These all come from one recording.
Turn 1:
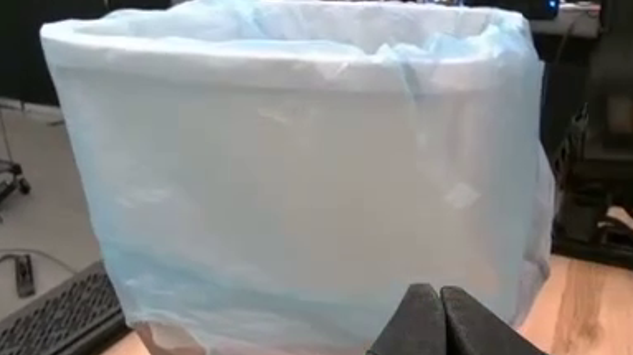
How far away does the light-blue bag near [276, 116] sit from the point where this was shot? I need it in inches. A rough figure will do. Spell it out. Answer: seven inches
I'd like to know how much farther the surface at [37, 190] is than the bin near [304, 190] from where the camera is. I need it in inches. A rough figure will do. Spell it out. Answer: one hundred four inches
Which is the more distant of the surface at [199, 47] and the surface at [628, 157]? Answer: the surface at [628, 157]
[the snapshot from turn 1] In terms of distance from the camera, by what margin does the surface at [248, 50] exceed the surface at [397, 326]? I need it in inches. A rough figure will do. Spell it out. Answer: four inches
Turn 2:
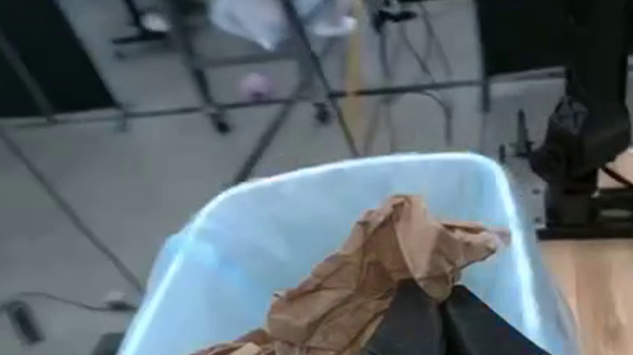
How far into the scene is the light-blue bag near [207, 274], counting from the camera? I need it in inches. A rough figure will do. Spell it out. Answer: twelve inches
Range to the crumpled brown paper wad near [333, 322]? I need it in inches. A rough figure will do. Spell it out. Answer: five inches
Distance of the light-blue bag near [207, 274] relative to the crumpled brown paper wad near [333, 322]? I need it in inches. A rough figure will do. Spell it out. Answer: seven inches
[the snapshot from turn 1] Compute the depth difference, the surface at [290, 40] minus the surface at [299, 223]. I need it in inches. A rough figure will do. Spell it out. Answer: seven inches
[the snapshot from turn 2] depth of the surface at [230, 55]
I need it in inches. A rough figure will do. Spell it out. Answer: one hundred eight inches
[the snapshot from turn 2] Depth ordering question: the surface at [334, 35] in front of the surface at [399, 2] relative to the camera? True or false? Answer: false
